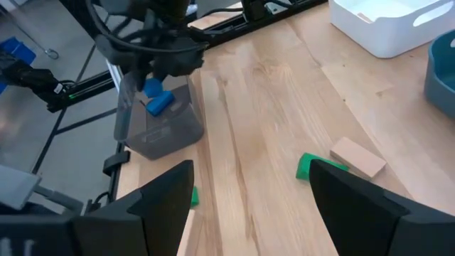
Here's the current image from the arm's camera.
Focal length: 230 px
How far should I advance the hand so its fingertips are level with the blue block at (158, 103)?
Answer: 38.0 cm
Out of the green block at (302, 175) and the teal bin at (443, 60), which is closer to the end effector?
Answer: the green block
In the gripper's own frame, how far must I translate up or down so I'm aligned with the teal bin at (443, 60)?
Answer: up 3.5 cm
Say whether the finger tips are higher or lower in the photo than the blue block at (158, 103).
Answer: lower
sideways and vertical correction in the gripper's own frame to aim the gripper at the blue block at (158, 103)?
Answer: left 16.0 cm and down 6.5 cm
